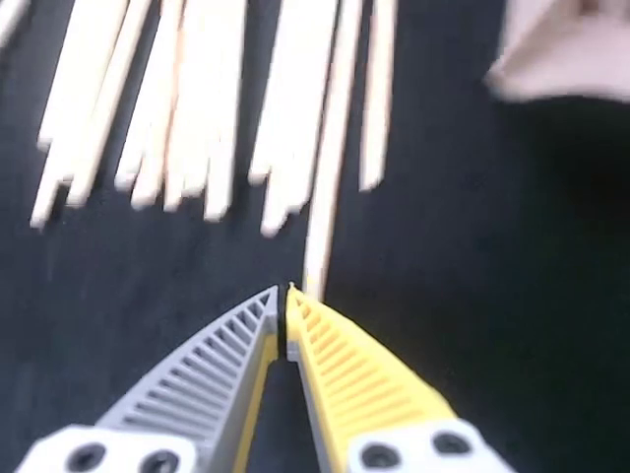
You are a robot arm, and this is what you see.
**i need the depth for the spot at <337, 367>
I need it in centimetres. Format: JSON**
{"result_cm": 9.9}

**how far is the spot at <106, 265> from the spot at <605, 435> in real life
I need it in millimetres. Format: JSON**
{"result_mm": 172}

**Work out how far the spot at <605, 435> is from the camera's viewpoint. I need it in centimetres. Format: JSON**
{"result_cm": 13.9}

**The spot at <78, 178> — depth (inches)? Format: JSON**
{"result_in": 6.1}

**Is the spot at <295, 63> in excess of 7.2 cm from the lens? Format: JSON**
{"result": true}

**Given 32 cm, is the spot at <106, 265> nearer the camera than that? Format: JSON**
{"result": true}

